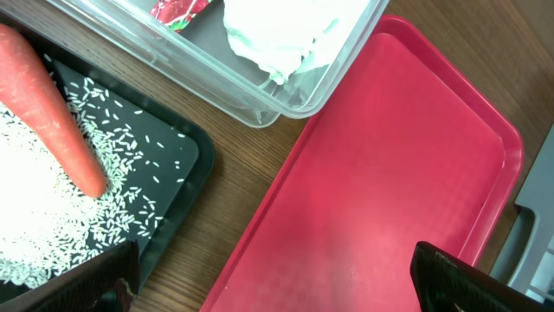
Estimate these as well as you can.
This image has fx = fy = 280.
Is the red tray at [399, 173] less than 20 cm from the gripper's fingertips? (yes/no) No.
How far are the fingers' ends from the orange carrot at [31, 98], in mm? Close to 202 mm.
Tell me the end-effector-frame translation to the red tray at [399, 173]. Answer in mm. Move the gripper 143 mm right, 89 mm down and 215 mm forward.
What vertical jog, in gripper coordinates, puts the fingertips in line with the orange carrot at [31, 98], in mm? Move 25 mm up.
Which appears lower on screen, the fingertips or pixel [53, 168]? The fingertips are lower in the image.
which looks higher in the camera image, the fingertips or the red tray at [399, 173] In the camera image, the red tray at [399, 173] appears higher than the fingertips.
